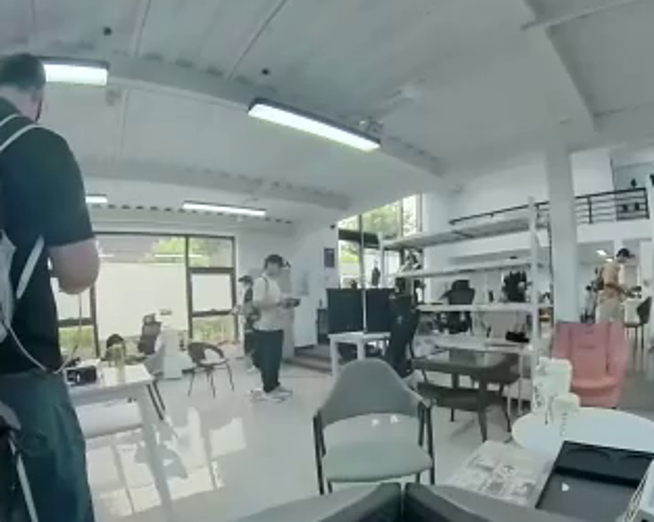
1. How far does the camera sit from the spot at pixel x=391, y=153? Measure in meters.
Estimated at 3.441 meters.
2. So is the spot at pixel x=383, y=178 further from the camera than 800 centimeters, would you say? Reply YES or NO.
NO
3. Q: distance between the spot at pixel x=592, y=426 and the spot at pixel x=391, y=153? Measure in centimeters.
Around 324.8 centimeters.
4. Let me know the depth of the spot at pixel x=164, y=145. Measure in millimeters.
Somewhere near 3519 millimeters.
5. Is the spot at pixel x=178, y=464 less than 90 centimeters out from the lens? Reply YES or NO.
NO
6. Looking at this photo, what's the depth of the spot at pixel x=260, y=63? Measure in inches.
93.3 inches.
